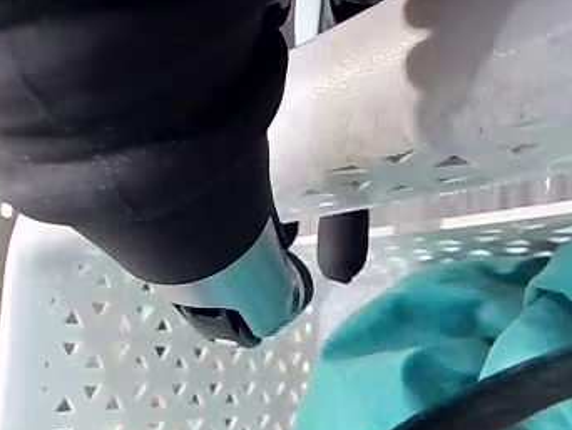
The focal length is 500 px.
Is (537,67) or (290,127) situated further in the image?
(290,127)

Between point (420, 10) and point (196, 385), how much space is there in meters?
0.173

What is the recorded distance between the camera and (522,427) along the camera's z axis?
0.396 ft

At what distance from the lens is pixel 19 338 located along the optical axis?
160 millimetres

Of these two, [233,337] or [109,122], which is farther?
[233,337]

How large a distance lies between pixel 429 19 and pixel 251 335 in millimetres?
64

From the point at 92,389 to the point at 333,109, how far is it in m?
0.142

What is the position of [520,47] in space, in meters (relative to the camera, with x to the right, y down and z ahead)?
(0.032, -0.023, 0.071)

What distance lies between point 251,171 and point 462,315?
4.94 inches

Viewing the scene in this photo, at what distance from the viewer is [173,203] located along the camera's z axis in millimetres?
62

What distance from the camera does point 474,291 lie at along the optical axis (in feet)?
0.563

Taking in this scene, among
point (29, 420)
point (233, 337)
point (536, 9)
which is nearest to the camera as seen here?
point (536, 9)

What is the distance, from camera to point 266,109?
0.064m

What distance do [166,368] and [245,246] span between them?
14.0 cm

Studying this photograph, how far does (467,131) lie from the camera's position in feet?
0.264

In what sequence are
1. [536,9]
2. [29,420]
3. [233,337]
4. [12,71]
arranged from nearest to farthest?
[12,71] → [536,9] → [233,337] → [29,420]

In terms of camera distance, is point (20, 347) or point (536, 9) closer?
point (536, 9)

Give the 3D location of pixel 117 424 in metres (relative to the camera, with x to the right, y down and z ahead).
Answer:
(-0.062, 0.078, 0.182)

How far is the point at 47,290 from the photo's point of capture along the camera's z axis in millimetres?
168

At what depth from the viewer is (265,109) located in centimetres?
6.4

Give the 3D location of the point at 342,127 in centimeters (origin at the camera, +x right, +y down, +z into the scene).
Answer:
(1.0, -1.6, 9.1)

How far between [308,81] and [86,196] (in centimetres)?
5.0

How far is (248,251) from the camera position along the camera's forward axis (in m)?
0.078
